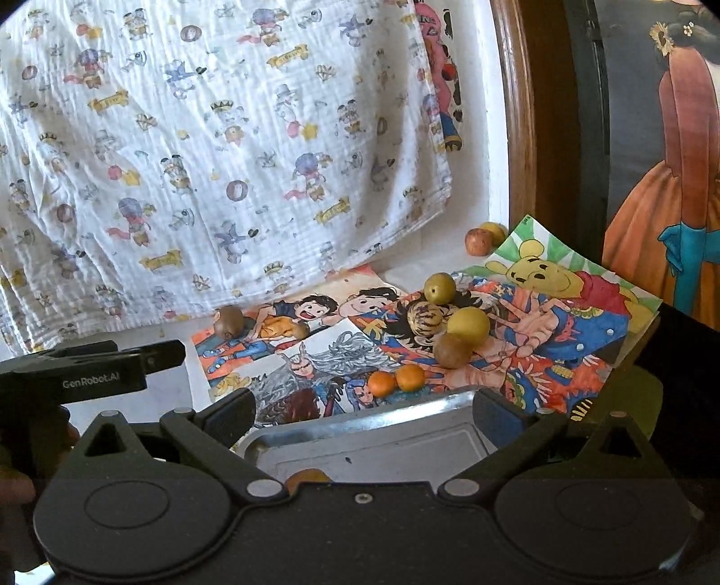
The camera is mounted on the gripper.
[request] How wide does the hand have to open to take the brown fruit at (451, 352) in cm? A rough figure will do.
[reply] 5
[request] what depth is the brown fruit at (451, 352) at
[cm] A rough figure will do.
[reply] 42
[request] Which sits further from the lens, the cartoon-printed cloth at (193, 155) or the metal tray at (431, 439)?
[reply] cartoon-printed cloth
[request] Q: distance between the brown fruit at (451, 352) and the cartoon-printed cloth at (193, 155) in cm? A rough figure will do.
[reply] 48
